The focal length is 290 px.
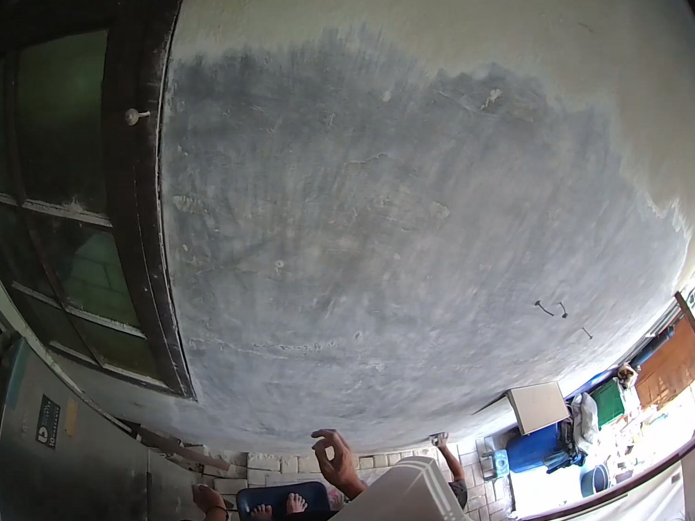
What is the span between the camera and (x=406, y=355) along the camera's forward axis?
0.69m

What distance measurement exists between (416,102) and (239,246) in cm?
32.4

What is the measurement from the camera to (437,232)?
16.98 inches

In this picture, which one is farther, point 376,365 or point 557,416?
point 557,416

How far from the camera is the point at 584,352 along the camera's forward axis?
3.214 feet

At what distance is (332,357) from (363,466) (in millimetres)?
1518

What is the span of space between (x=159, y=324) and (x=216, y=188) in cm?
40.8

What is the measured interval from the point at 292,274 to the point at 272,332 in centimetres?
17.9

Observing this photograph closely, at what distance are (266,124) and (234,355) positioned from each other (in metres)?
0.55

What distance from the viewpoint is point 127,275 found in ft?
1.48

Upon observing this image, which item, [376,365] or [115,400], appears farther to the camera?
[115,400]

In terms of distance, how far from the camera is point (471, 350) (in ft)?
2.33

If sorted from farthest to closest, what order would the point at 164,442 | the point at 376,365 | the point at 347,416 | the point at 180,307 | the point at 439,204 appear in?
the point at 164,442 > the point at 347,416 > the point at 376,365 > the point at 180,307 > the point at 439,204

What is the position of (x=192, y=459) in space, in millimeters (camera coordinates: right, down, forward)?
(-920, 1199, 1228)

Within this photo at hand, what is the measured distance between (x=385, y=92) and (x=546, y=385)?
160.9 cm

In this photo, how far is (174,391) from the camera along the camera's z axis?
80.8 cm

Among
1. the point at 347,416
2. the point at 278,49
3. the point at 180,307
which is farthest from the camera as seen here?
the point at 347,416

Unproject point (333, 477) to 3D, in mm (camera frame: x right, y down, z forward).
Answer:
(-24, 405, 422)

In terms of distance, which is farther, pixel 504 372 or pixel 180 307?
pixel 504 372

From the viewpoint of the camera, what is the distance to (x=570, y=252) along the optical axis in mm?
492

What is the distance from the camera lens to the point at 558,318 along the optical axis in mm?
667

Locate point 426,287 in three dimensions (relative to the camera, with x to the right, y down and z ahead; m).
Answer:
(0.146, 0.050, 0.514)

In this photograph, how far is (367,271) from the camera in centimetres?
47.8
